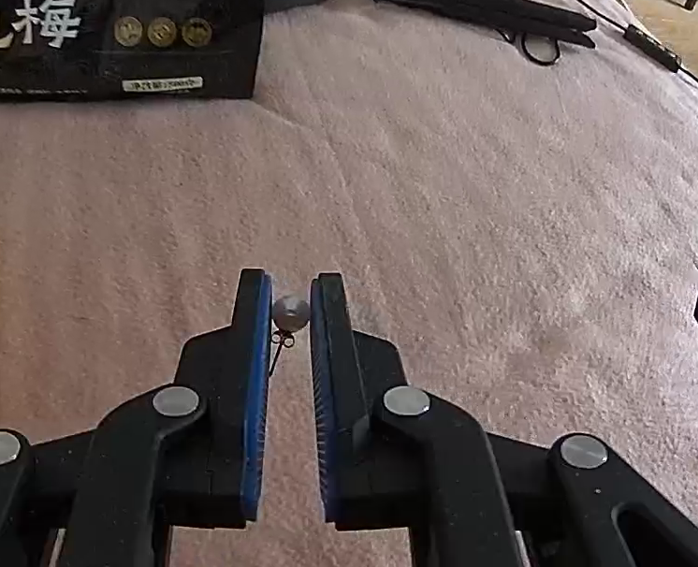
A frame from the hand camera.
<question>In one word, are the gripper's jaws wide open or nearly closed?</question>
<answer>Nearly closed</answer>
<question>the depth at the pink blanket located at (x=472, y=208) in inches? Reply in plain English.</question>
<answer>Maybe 12.7 inches.</answer>
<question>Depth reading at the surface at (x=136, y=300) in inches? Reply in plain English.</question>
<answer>Estimated at 9.7 inches.</answer>
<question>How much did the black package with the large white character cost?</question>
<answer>Can't tell from the photo</answer>
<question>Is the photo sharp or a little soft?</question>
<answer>A little soft and grainy</answer>
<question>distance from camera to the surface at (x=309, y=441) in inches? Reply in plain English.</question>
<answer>Close to 9.1 inches.</answer>
